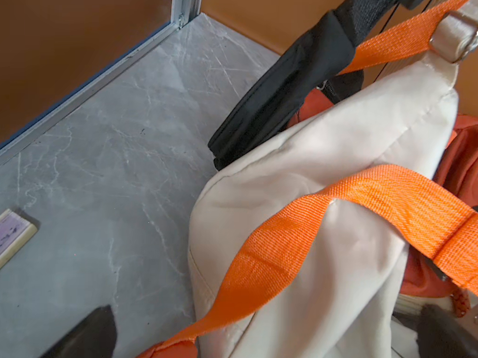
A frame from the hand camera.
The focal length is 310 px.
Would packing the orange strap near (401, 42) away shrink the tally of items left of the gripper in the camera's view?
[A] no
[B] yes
[A]
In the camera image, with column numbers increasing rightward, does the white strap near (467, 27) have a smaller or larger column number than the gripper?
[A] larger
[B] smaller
[A]
